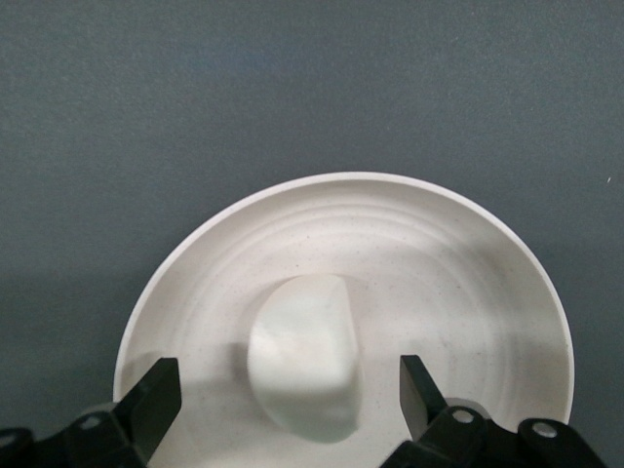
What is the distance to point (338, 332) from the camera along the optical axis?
16.5 centimetres

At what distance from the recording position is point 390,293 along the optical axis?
0.18 meters

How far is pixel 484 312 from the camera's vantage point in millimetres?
179

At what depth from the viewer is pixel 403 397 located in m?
0.14

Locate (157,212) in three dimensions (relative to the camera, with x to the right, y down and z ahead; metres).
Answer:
(-0.071, -0.012, 0.169)

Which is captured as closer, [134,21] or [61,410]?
[134,21]

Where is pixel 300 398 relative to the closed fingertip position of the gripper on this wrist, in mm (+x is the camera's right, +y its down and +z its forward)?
(4, 8, 1)

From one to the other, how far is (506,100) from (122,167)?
0.17 m

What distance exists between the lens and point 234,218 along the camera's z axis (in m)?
0.15

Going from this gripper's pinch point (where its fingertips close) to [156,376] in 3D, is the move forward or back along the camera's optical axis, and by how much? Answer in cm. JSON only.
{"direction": "back", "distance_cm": 3.0}

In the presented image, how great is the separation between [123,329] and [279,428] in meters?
0.09

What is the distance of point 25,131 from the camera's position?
159mm

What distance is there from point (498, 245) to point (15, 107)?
213 mm

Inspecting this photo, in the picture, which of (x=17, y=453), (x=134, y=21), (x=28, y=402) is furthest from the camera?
(x=28, y=402)

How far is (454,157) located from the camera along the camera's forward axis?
0.17 m

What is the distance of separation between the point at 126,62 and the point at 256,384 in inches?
5.88

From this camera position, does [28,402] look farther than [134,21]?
Yes

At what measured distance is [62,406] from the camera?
0.590 feet

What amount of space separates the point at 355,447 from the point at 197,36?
0.678 feet

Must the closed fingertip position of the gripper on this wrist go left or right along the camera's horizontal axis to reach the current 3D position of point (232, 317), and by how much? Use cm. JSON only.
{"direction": "left", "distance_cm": 2.7}

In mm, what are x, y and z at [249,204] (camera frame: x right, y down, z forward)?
(-25, -13, 146)

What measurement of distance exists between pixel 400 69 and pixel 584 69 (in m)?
0.09

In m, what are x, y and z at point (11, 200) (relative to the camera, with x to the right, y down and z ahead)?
(-0.132, -0.016, 0.163)

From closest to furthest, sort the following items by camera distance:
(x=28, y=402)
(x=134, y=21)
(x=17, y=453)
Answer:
(x=17, y=453) → (x=134, y=21) → (x=28, y=402)

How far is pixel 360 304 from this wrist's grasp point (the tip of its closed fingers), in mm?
47

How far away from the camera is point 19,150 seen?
0.16m
